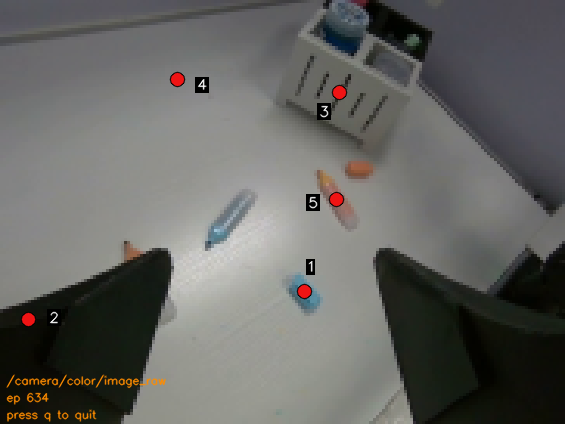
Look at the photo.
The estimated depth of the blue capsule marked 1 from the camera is 423 millimetres.
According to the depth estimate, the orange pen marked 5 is 513 millimetres from the camera.
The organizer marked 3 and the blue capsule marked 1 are 310 millimetres apart.
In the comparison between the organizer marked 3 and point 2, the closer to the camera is point 2.
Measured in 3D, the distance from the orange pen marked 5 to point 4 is 320 millimetres.
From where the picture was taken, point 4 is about 554 millimetres away.
